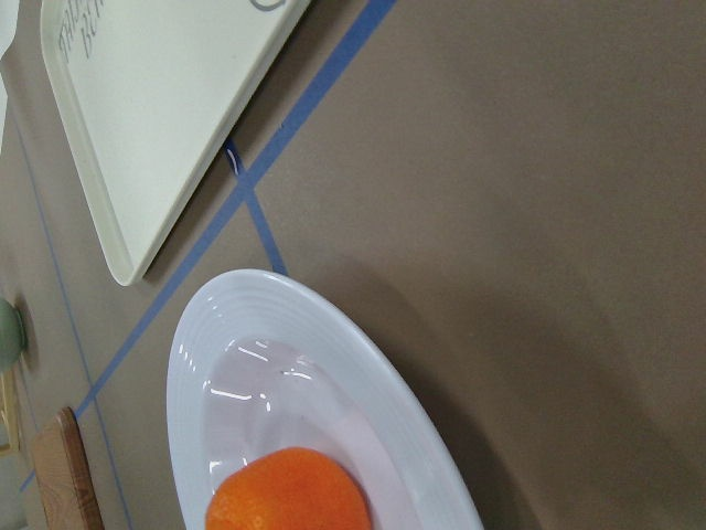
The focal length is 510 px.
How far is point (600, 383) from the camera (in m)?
0.144
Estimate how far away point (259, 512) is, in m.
0.193
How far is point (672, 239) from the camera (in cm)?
12.6
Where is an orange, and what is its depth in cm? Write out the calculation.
Pixel: (292, 488)
Edge pixels: (218, 488), (359, 488)
Apparent size = 359 - 218 = 141 px
True size: about 5.7 cm
Depth = focal length * true size / apparent size = 510 * 5.7 / 141 = 20.6 cm
